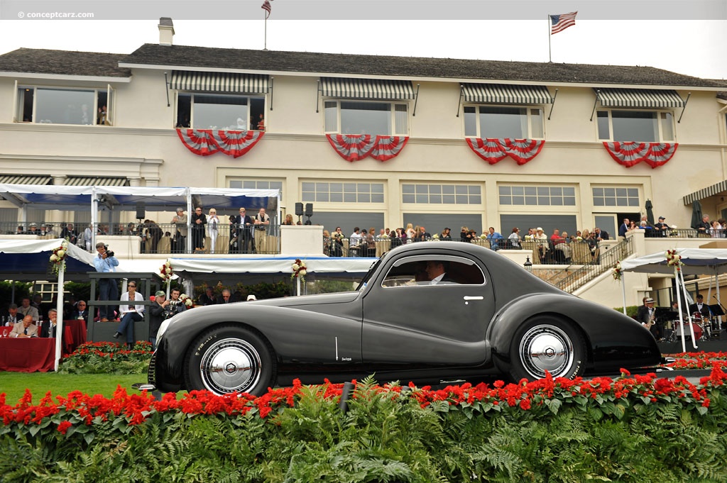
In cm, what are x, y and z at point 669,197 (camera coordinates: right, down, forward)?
(1588, -229, 3334)

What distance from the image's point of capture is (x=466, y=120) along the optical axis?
33.7 meters

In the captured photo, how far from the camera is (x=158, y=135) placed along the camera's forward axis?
3039 cm

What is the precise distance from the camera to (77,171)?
95.8 ft

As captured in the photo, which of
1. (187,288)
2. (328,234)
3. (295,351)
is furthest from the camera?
(328,234)

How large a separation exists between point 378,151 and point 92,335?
745 inches

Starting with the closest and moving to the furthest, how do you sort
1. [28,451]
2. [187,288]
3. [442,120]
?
[28,451] → [187,288] → [442,120]

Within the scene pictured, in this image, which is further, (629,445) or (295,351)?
(295,351)

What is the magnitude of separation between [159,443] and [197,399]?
1.48 feet

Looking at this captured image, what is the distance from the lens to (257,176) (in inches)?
1219

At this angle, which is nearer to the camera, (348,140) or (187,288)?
(187,288)

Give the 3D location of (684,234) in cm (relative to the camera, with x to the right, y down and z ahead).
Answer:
(1442, -32, 2886)

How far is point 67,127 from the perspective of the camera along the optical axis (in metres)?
29.6

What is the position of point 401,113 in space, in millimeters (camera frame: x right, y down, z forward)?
(1966, -6616, 33219)

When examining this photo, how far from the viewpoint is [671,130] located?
34.7m

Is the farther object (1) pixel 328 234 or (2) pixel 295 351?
(1) pixel 328 234

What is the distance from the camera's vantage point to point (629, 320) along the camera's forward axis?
686 cm

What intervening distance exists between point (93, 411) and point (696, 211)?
30.4 metres

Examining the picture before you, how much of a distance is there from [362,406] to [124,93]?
29.4 meters

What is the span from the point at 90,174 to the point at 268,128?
27.8ft

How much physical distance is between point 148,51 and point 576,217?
77.7ft

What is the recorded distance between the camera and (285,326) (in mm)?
6535

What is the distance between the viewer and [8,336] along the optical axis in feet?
49.9
